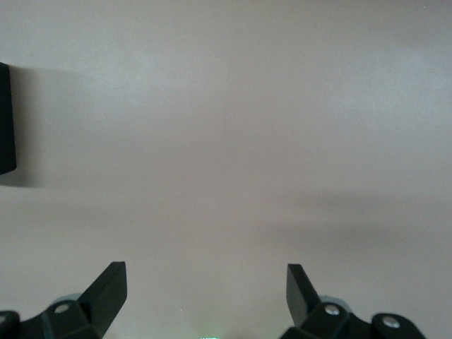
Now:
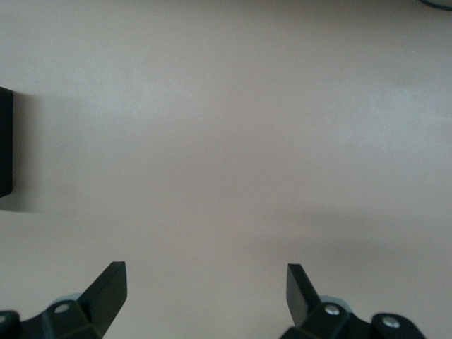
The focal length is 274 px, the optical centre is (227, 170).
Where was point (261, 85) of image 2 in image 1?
[261, 50]
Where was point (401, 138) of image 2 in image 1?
[409, 102]
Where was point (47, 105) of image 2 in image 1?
[44, 79]
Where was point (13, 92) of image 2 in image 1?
[9, 66]
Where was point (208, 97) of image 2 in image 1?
[207, 65]
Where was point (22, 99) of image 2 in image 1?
[19, 72]
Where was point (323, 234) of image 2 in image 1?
[327, 204]
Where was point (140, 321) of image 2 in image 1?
[146, 292]
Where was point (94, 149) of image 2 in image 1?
[94, 122]
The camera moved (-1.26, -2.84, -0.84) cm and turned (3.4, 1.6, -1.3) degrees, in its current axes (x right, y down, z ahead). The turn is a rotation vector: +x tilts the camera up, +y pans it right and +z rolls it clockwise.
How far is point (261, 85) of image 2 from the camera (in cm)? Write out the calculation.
Match in image 1: (261, 50)
Lens distortion: small
With the camera's turn undone = (261, 50) rotated by (-3.4, -1.6, 1.3) degrees = (255, 70)
Shift in y = 70 − 85 = -15 px
Pixels from centre = 70 − 170 = -100 px
Depth = (focal length × move down − pixels from centre × move ahead) ÷ shift = (274 × (-2.84) − (-100) × (-0.84)) ÷ (-15) = (-778.16 − 84) ÷ (-15) = -862.16 ÷ (-15) = 57.5 cm
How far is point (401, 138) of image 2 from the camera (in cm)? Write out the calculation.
Match in image 1: (409, 102)
Lens distortion: small
With the camera's turn undone = (409, 102) rotated by (-3.4, -1.6, 1.3) degrees = (397, 124)
Shift in y = 124 − 138 = -14 px
Pixels from centre = 124 − 170 = -46 px
Depth = (focal length × move down − pixels from centre × move ahead) ÷ shift = (274 × (-2.84) − (-46) × (-0.84)) ÷ (-14) = (-778.16 − 38.64) ÷ (-14) = -816.8 ÷ (-14) = 58.3 cm
